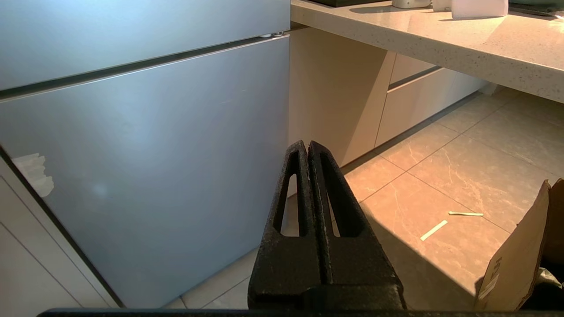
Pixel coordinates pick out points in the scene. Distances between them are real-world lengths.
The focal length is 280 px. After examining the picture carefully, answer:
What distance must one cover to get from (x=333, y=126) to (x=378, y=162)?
1.699ft

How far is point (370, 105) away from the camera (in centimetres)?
126.2

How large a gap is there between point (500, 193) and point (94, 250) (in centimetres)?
164.2

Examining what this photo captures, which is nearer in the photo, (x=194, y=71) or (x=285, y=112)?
(x=194, y=71)

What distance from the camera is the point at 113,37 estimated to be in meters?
0.496

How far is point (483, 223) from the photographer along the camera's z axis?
4.054 ft

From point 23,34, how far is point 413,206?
4.544 feet

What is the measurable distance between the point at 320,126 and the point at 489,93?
1739mm

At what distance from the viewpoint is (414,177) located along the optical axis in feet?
4.781

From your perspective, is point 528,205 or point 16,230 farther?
point 528,205

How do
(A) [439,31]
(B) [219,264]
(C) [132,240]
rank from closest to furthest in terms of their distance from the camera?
(A) [439,31] → (C) [132,240] → (B) [219,264]

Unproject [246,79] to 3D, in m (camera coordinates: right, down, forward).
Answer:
(-0.087, -0.193, 0.703)

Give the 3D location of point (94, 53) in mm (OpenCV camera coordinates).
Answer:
(-321, -180, 491)

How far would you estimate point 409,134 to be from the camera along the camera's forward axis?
5.695ft

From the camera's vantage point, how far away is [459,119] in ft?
6.069

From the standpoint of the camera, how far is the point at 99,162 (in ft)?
1.920

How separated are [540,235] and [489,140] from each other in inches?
42.93

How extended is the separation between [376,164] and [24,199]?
1.400 m

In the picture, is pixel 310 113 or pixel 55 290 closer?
pixel 55 290

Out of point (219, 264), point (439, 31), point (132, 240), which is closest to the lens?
point (439, 31)

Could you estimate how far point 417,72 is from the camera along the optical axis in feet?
4.534

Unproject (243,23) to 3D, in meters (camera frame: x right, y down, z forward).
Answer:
(-0.084, -0.296, 0.627)

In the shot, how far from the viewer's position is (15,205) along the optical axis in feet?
2.002
